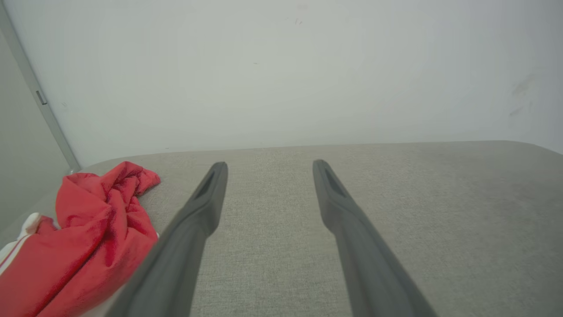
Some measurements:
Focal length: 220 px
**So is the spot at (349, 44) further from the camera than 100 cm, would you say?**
no

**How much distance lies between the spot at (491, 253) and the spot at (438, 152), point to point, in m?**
0.261

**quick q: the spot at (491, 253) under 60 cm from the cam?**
yes

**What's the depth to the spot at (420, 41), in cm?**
55.6

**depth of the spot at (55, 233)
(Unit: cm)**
18.7

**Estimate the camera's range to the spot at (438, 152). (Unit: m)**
0.442

